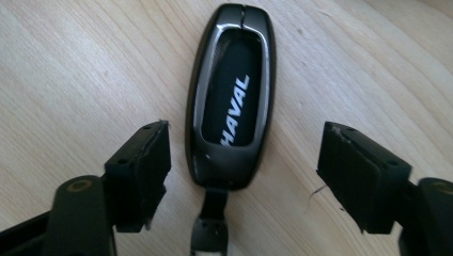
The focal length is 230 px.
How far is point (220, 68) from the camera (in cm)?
11.0
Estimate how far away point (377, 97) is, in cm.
13.0
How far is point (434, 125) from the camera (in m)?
0.134
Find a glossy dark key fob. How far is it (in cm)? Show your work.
Pixel: (233, 75)
Endpoints: (190, 90), (271, 102)
Span in pixels = √((271 - 190)² + (102 - 90)²) = 82 px
Actual span ≈ 3.9 cm
Depth = focal length · actual span / span in pixels = 230 · 3.9 / 82 = 10.9 cm
